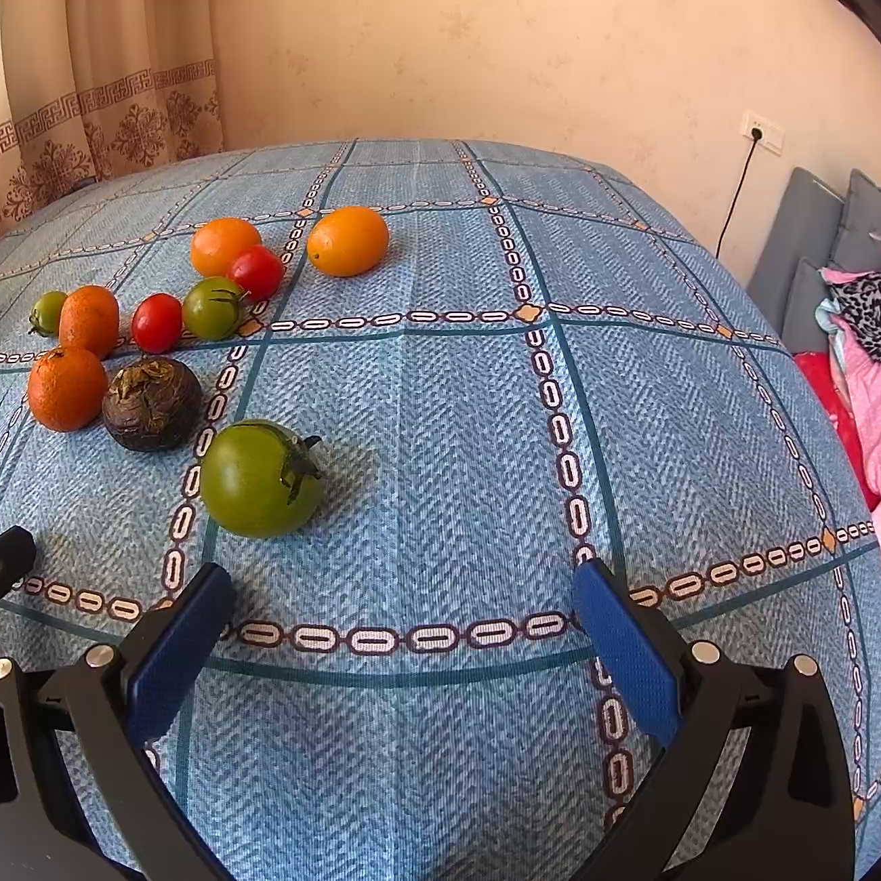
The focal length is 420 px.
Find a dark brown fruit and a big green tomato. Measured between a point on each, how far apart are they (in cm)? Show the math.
Dark brown fruit: at (152, 402), depth ≈ 12.7 cm
Big green tomato: at (261, 478), depth ≈ 10.0 cm
Gap in the image plane ≈ 5.7 cm
Depth gap = 12.7 − 10.0 = 2.7 cm
Total distance = √(gap in the image plane² + depth gap²) = √(5.7² + 2.7²) = 6.3 cm
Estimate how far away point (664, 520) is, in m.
0.113
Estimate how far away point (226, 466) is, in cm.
10.0
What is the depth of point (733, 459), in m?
0.125
